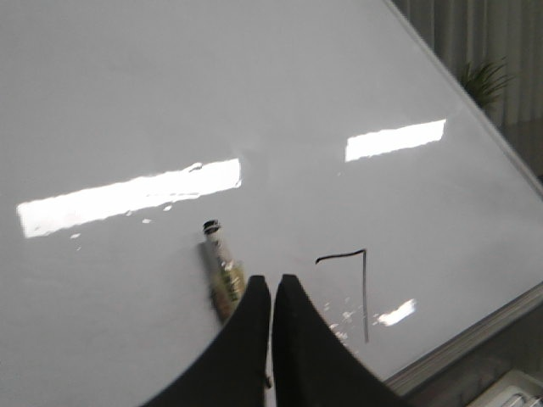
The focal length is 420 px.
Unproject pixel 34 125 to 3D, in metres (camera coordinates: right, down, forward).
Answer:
(-0.202, -0.052, 0.360)

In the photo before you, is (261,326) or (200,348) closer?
(261,326)

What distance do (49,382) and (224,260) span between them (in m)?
0.142

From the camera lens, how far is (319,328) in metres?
0.086

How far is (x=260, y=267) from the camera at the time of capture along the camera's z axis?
0.381 meters

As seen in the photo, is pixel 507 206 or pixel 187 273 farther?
pixel 507 206

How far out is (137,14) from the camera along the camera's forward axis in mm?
474

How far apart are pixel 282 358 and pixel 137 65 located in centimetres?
41.3

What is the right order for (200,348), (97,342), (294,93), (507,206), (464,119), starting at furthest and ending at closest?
(464,119), (507,206), (294,93), (200,348), (97,342)

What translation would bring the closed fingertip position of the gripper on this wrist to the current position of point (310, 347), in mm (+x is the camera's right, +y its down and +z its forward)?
(8, -3, -38)

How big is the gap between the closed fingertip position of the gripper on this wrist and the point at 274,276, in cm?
27.0

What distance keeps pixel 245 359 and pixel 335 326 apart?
1.078 ft

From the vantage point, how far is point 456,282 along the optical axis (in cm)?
46.6

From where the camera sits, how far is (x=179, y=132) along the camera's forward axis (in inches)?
16.51

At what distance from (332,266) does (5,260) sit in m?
0.274

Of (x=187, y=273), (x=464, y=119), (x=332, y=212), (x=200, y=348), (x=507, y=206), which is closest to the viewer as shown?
(x=200, y=348)

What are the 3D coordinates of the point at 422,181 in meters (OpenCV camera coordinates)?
(0.191, -0.006, 0.532)

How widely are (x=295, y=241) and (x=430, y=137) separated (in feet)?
0.959

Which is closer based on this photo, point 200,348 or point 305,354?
point 305,354

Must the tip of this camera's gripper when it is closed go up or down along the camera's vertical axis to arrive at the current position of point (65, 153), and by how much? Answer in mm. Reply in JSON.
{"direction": "up", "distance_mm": 61}

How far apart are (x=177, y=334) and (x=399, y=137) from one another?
1.256ft

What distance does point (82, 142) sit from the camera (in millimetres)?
371

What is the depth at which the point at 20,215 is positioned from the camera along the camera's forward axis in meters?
0.318

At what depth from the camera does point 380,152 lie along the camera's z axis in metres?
0.529

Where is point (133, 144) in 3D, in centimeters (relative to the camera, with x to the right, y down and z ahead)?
(-12.9, -3.9, 39.1)

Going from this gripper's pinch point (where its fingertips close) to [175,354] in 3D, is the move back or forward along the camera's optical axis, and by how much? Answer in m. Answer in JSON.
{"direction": "forward", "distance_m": 0.197}

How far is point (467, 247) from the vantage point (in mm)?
503
